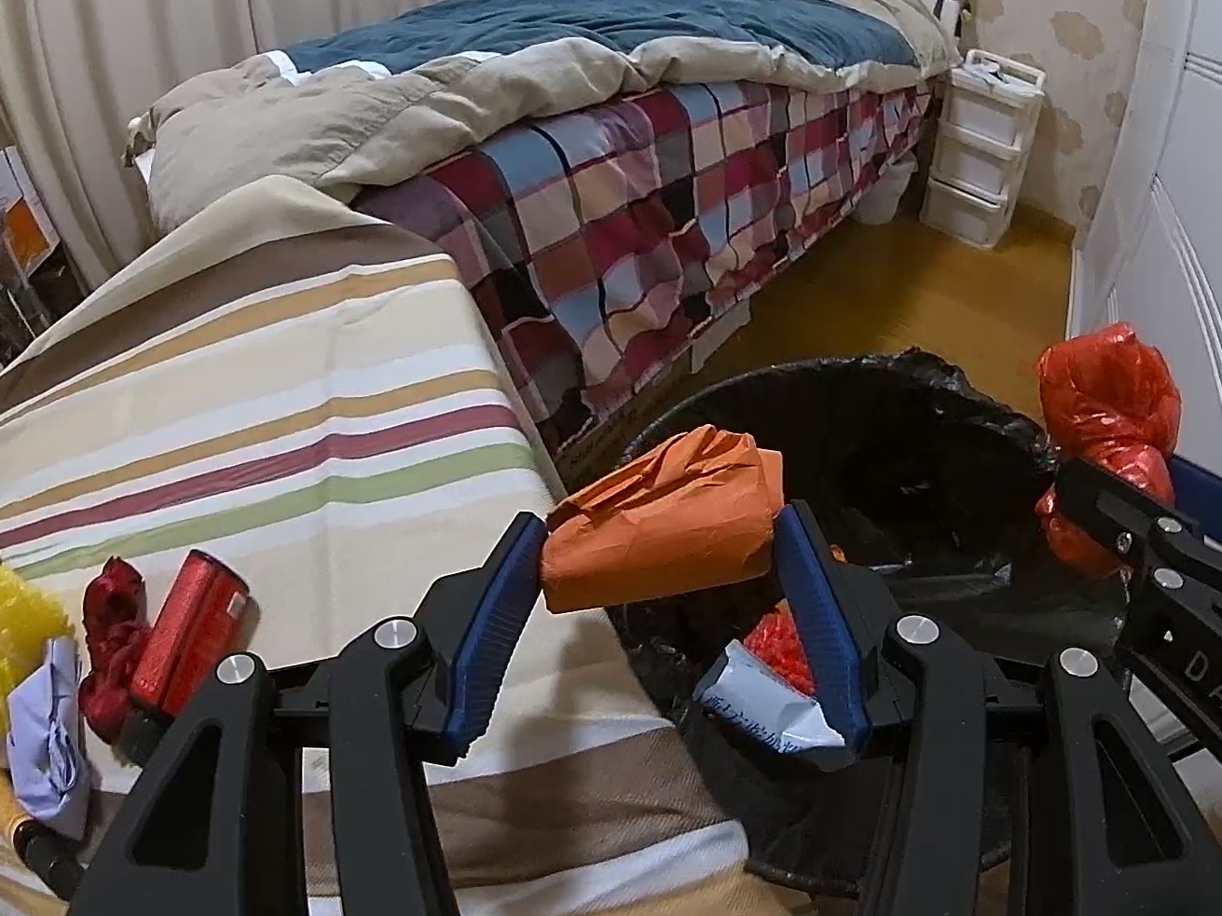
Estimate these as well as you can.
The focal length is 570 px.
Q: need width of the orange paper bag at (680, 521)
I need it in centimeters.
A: About 2.9 centimeters, judging by the image.
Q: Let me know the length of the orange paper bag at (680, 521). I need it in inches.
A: around 1.9 inches
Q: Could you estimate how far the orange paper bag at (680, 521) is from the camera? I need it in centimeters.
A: 10.9 centimeters.
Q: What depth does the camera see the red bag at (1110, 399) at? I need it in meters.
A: About 0.128 meters from the camera.
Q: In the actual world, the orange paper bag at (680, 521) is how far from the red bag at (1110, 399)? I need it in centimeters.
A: Around 13.1 centimeters, point to point.
